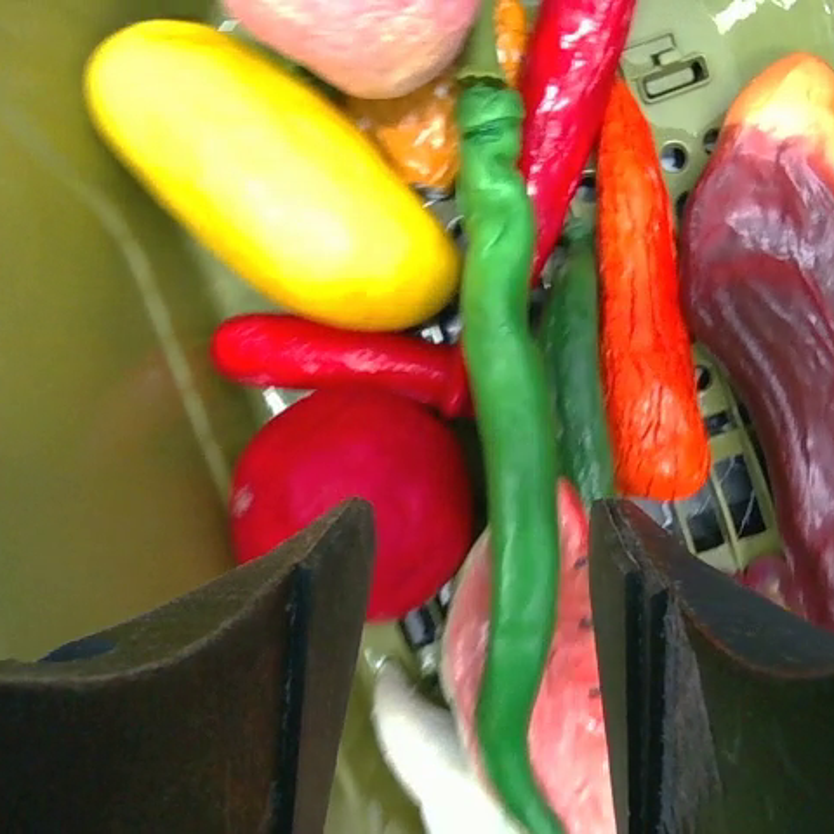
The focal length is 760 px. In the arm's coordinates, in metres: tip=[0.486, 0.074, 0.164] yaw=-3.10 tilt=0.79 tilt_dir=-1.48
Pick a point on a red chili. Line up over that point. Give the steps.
Red chili: pixel (577, 39)
Going straight down, the gripper lands at: (496, 464)
Offset right in the picture: about 0.024 m
Offset up in the picture: about 0.127 m
Picture right, in the arm's axes = (cos(yaw), sin(yaw)) = (cos(-3.10), sin(-3.10)) = (-0.999, -0.042)
Picture up, in the arm's axes = (-sin(yaw), cos(yaw)) = (0.042, -0.999)
Move = offset right * picture right + offset up * picture up = 0.024 * (-0.999, -0.042) + 0.127 * (0.042, -0.999) = (-0.019, -0.128) m
Goal = tip + move = (0.486, 0.074) + (-0.019, -0.128) = (0.467, -0.054) m
Length of the move = sqrt((-0.019)^2 + (-0.128)^2) = 0.129 m
Lined up before the move (within 0.02 m)? 0.129 >= 0.02, so no
